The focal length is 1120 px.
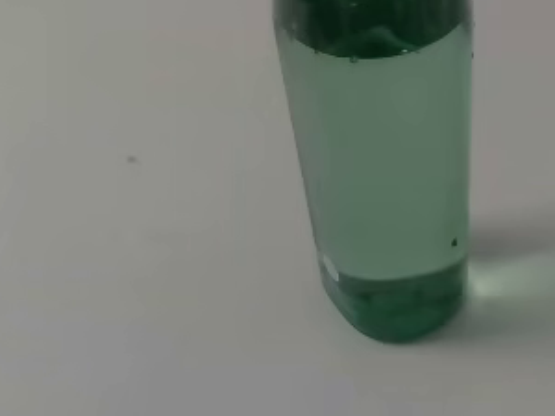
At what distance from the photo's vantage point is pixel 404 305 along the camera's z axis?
0.441 m

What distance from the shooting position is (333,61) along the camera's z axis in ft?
1.159

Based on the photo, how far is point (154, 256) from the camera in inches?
19.72

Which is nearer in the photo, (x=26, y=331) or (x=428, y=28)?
(x=428, y=28)

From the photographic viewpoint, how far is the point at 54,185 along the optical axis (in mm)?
536

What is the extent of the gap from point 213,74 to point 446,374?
0.712 feet

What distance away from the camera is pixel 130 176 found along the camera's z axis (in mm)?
537

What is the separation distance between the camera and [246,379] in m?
0.451

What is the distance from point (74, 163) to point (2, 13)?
0.432 ft

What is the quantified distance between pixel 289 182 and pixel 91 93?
4.77 inches

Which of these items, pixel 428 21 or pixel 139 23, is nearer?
pixel 428 21

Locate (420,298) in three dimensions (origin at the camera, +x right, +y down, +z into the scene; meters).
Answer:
(0.056, 0.036, 0.440)

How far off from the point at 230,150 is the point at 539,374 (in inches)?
7.39

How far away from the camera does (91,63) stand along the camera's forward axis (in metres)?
0.596

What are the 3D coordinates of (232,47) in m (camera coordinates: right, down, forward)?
(-0.023, -0.084, 0.596)

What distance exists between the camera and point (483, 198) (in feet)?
1.659

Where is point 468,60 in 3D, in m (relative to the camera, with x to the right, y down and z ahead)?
(0.064, -0.050, 0.376)

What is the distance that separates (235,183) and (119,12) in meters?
0.152

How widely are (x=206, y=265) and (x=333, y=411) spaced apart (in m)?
0.095

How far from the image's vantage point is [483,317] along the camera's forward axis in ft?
1.511
